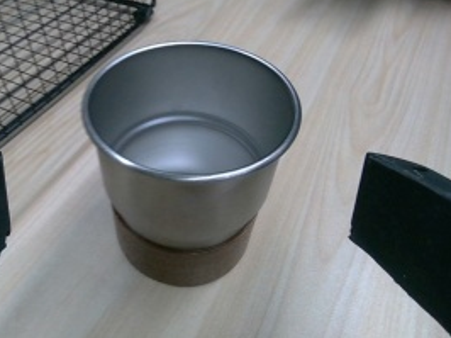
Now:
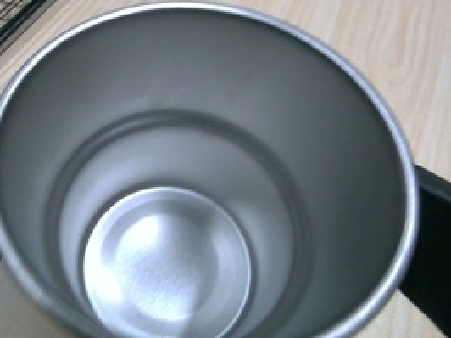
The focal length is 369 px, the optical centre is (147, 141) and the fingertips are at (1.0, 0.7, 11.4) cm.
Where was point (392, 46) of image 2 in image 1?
[371, 90]
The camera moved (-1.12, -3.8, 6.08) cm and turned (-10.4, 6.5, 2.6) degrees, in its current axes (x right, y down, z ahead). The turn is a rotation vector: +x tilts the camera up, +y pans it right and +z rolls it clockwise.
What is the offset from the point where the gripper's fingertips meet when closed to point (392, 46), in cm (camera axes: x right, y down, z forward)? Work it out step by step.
Match in image 1: (371, 90)
Lens distortion: small
With the camera's turn undone = (371, 90) rotated by (10.4, -6.5, -2.6) degrees = (321, 15)
Parallax in x = 321 - 392 = -71 px
Pixels from centre = 321 - 147 = 174 px
Depth = (focal length · move right - pixels from centre · move ahead) / parallax = (369 · (-1.12) - 174 · 6.08) / (-71) = (-413.28 - 1057.92) / (-71) = -1471.2 / (-71) = 20.7 cm
Right of the camera ≈ 13.9 cm
Down from the camera ≈ -5.4 cm
Offset = (right, down, depth) - fingertips = (13.9, -5.4, 20.7) - (1.0, 0.7, 11.4) = (12.9, -6.1, 9.3) cm
If I closed now, would that point be between the fingertips? no
